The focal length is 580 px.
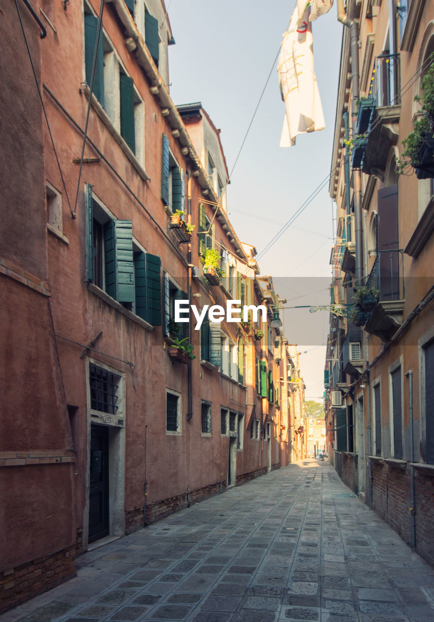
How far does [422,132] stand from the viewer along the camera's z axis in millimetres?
5367

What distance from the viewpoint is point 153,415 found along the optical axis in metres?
11.2

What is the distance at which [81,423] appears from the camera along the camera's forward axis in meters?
7.75

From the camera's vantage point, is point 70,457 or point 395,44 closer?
point 70,457

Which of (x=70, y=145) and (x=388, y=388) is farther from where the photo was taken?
(x=388, y=388)

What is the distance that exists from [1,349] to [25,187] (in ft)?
5.79

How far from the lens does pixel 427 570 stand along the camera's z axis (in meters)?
6.98

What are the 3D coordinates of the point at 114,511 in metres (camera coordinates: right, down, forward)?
(-1.64, 3.21, 9.23)

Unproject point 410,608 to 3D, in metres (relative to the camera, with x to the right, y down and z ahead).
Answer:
(1.82, 2.79, 5.44)

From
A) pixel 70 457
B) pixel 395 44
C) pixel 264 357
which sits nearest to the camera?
pixel 70 457

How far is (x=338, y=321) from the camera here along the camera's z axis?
24.6 m

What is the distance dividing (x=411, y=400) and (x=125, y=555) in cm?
462

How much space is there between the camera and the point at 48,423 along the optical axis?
19.5 feet

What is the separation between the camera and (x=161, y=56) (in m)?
13.8

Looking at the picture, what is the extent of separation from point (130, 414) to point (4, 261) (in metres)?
5.02

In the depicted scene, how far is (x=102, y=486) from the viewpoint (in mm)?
9039

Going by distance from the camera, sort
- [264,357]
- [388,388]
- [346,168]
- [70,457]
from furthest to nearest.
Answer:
[264,357]
[346,168]
[388,388]
[70,457]

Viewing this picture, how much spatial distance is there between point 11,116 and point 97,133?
3.22 m

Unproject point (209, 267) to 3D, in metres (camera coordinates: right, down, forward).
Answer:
(-0.19, -1.18, 15.92)

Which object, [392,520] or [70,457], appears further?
[392,520]

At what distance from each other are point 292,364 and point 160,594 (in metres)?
48.2

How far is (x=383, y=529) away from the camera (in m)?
10.2

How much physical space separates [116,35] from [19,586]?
8781 mm
